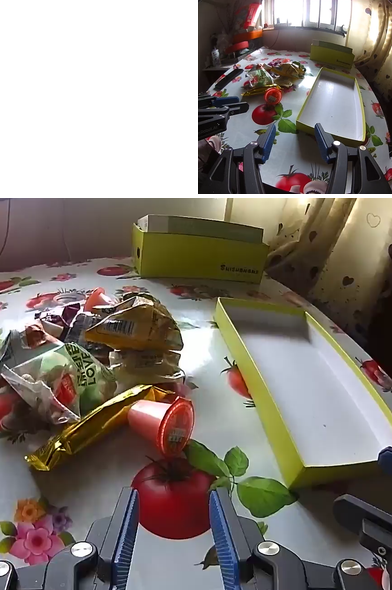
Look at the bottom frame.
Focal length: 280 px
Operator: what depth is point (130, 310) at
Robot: 26.0 cm
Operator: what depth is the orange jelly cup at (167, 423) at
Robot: 19.4 cm
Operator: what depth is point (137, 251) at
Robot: 51.7 cm
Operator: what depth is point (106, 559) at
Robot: 6.8 cm
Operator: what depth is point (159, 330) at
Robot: 27.3 cm
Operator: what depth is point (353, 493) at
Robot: 21.5 cm
